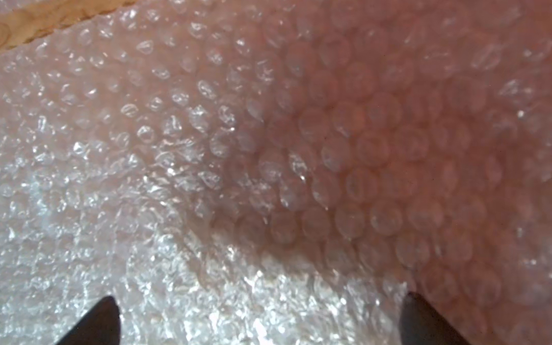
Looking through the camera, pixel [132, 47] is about 11.9 centimetres away.
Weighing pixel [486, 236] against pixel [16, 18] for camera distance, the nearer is pixel [486, 236].
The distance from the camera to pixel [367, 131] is 10.2 centimetres.
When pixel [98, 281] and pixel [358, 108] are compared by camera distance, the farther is pixel [98, 281].
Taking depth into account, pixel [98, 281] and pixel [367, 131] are 11.8 centimetres apart.
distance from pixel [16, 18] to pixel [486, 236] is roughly 18.3 centimetres
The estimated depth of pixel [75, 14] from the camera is 12.2 centimetres.
